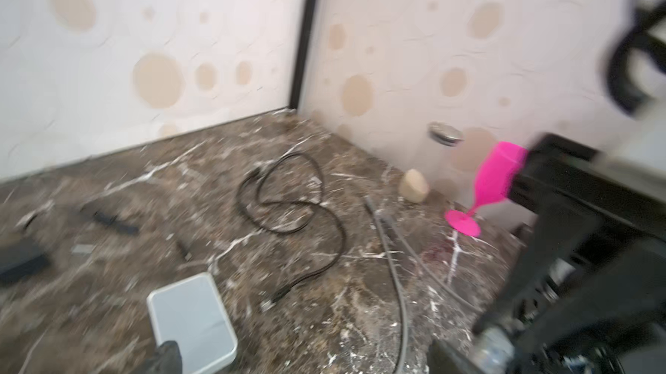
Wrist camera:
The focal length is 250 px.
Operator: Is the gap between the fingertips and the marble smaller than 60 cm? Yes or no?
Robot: Yes.
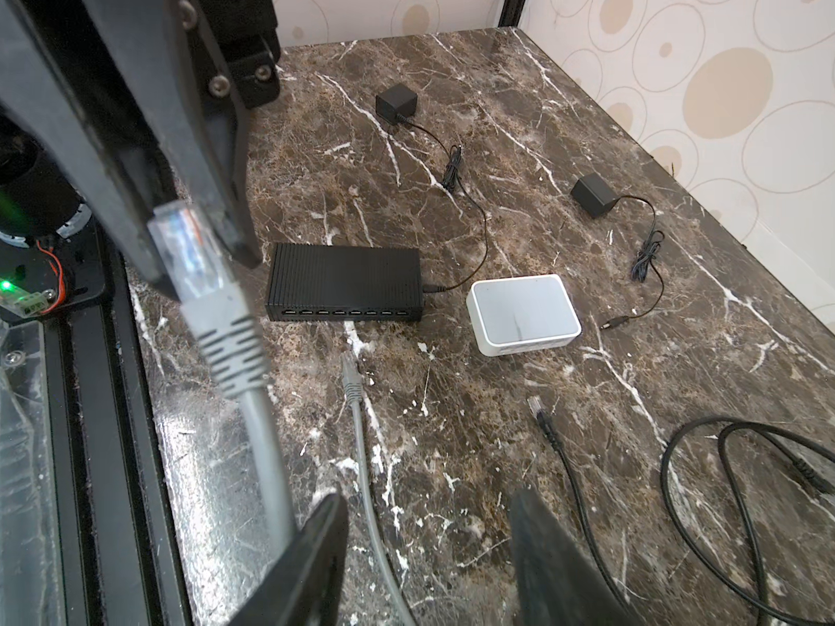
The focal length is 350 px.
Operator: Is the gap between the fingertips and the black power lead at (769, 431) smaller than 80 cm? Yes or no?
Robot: Yes.
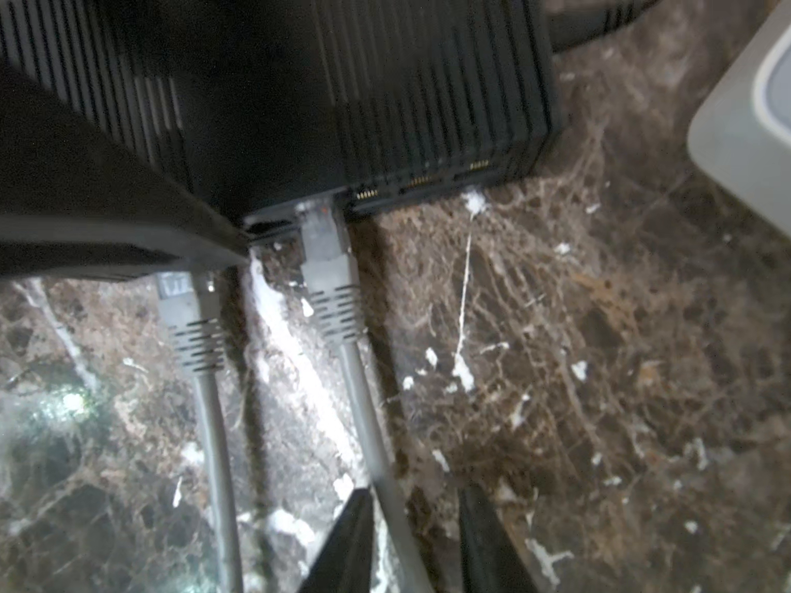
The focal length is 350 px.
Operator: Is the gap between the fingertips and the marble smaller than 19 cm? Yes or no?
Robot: Yes.
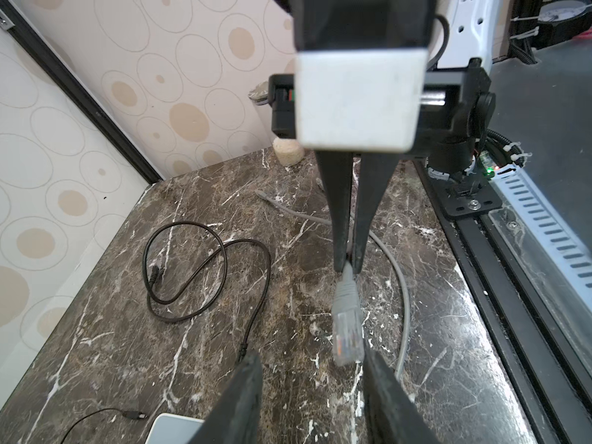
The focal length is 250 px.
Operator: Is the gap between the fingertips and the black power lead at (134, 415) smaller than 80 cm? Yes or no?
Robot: Yes.
